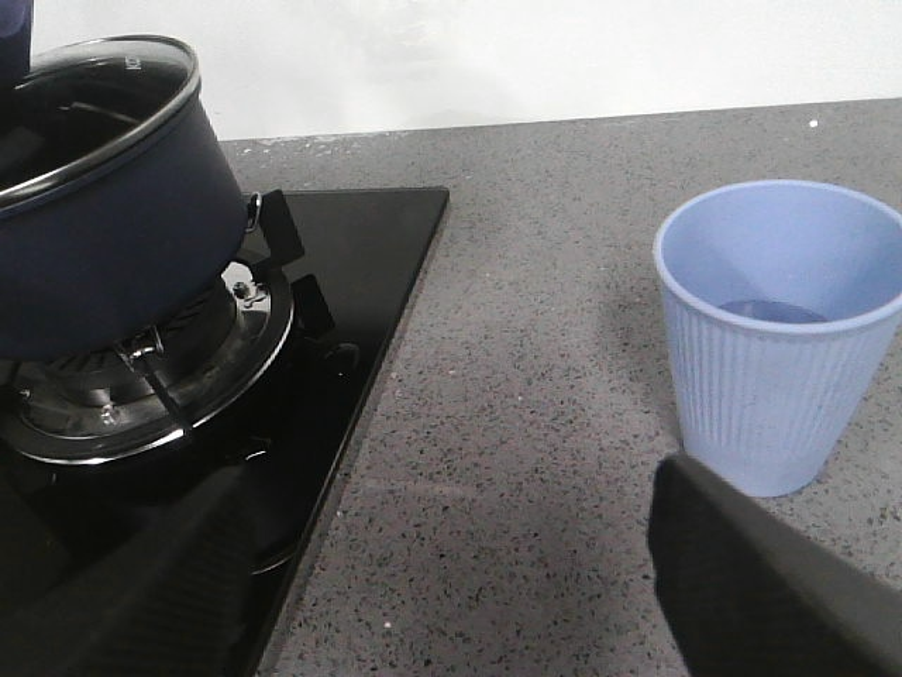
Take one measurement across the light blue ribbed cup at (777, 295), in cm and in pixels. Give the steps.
Actual size ≈ 12.2 cm
Edge pixels: (777, 181), (777, 494)
Size in pixels = 494 - 181 = 313 px
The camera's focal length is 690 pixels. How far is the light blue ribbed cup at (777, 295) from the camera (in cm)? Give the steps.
Depth = focal length * actual size / size in pixels = 690 * 12.2 / 313 = 26.9 cm
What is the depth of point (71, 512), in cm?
33.5
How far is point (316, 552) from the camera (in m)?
0.302
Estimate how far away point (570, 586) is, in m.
0.272
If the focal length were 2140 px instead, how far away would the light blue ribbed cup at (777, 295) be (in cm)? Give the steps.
Depth = focal length * actual size / size in pixels = 2140 * 12.2 / 313 = 83.4 cm
